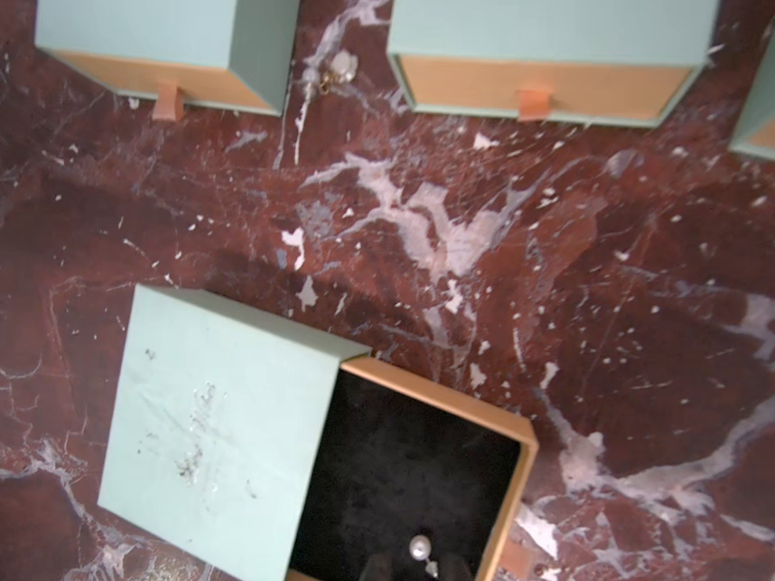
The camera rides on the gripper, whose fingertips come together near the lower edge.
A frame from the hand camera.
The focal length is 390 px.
[request] How far ahead of your fingertips is the mint cardboard drawer box @ [213, 46], counting only the way the gripper faces? (in inches)
[reply] 4.2 in along the approach axis.
[request] How far ahead of your fingertips is the marble @ [720, 314], counting only the way the gripper faces? (in inches)
[reply] 2.7 in in the pointing direction.
[request] How far above or below the gripper's pointing line is the marble @ [720, 314] in the wrist camera image? (in inches)
[reply] You need 1.4 in up.
[request] does the tool need to go right to center on the marble @ [720, 314]
[reply] yes
[request] Determine the vertical component, in the gripper camera image, of the mint cardboard drawer box @ [213, 46]'s offset from the gripper's pointing line. (in inches)
[reply] Around 4.5 in up, I think.
[request] Tell me which way, left or right, the TCP should go for the mint cardboard drawer box @ [213, 46].
[reply] My answer: left.
